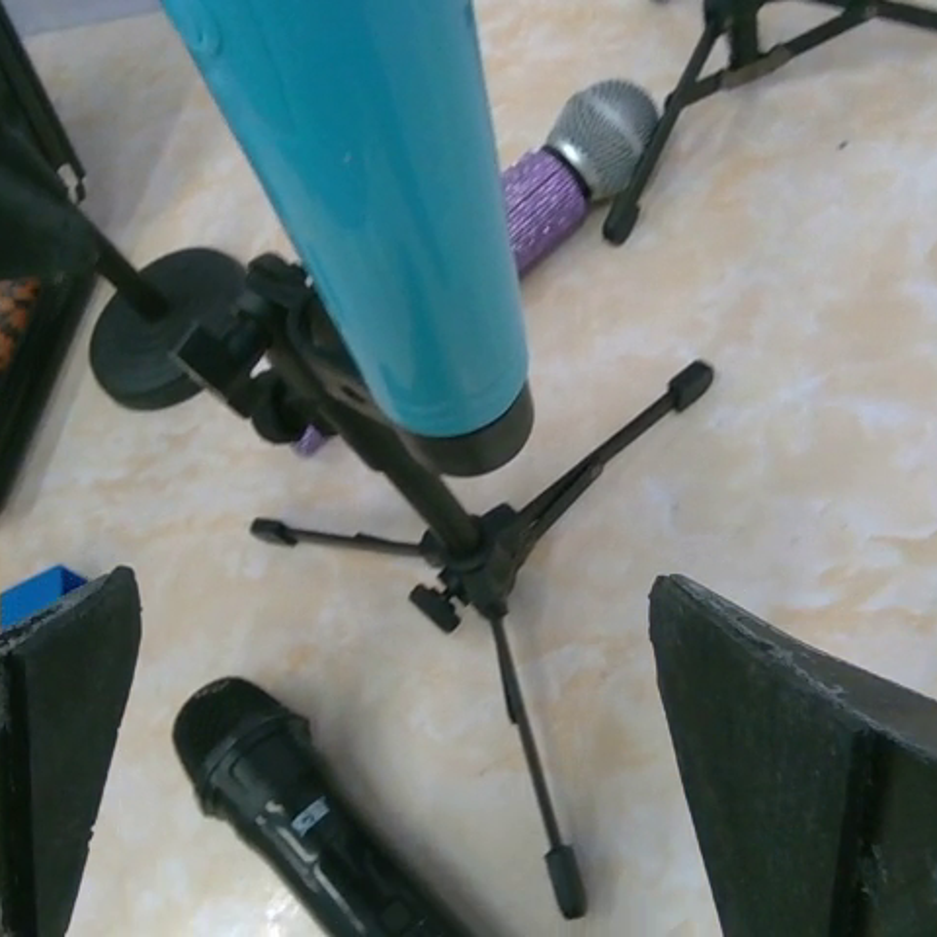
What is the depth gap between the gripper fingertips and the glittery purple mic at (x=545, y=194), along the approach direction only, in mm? 272 millimeters
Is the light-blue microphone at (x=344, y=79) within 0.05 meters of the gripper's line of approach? no
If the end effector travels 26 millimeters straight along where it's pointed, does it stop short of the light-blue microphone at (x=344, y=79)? no
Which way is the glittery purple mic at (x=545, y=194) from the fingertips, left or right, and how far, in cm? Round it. right 6 centimeters
